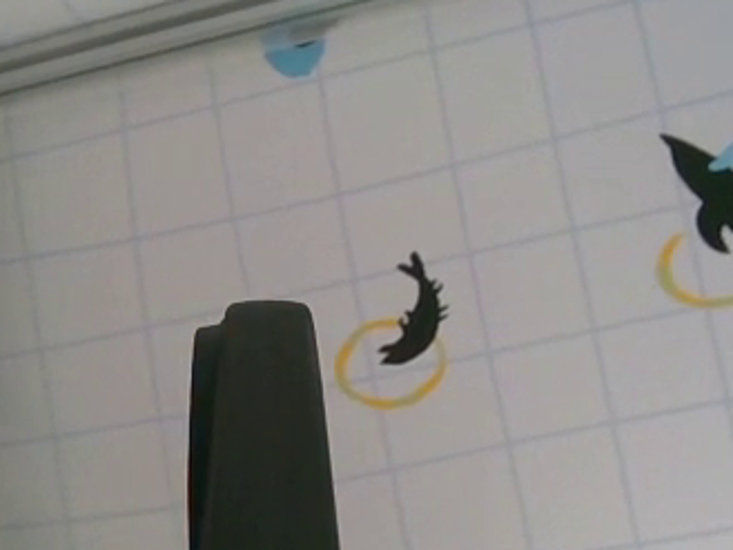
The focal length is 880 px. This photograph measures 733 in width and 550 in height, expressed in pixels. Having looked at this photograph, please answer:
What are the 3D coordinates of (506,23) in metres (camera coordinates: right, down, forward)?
(0.102, -0.187, 0.696)

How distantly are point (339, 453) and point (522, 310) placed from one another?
0.168 meters

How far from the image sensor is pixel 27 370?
2.179 feet

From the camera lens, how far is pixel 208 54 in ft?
2.308

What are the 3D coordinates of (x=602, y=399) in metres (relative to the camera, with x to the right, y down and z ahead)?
(0.165, 0.090, 0.642)

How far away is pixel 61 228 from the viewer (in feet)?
2.246

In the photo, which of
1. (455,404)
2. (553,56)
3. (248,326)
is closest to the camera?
(248,326)

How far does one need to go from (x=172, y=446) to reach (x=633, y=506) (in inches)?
13.21

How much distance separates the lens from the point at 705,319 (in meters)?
0.648

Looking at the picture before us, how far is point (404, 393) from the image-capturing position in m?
0.648

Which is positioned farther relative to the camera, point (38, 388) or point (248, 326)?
point (38, 388)

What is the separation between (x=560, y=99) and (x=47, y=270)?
41.4 cm

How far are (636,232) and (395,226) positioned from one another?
171 mm

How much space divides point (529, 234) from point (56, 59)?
0.390 meters

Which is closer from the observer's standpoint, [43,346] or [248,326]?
[248,326]

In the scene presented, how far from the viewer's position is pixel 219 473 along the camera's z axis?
3.14 inches

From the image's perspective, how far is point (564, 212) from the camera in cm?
66.7

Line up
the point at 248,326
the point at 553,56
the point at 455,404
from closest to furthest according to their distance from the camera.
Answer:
the point at 248,326, the point at 455,404, the point at 553,56

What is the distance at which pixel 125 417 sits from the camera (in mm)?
654

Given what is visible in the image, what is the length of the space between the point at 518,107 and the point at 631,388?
221 mm

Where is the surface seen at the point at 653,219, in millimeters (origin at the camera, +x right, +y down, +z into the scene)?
(202, -38, 663)

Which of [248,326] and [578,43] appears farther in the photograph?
[578,43]

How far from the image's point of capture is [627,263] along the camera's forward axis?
0.658 meters
